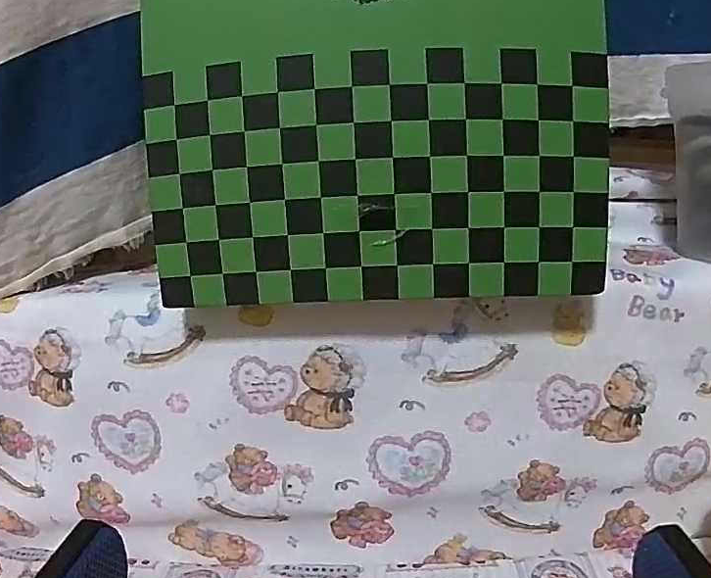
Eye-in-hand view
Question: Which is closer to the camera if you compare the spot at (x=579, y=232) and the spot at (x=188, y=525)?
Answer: spot at (x=579, y=232)

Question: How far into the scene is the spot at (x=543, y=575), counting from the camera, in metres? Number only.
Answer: 0.250

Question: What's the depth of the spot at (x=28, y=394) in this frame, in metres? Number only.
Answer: 0.262

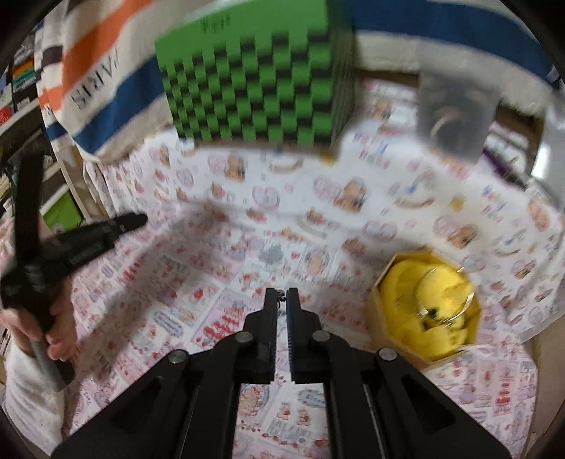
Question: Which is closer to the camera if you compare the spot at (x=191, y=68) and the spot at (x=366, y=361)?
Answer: spot at (x=366, y=361)

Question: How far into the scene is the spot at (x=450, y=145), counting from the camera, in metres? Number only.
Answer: 0.136

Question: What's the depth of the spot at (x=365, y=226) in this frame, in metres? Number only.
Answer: 0.213

